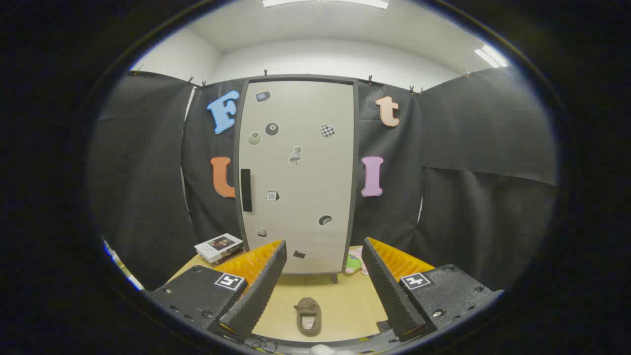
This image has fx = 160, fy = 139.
Q1. Test: the tall pale shoe cabinet at pixel x=297, y=172 width greater than 10cm? Return a boolean.
A1. True

Q2. Give an estimate of the distance between the dark vertical handle at pixel x=245, y=189 and the wooden tabletop at pixel x=345, y=300. Report lengths in centimetres. Answer in a sentence.
A2. The distance from the dark vertical handle at pixel x=245, y=189 to the wooden tabletop at pixel x=345, y=300 is 61.5cm.

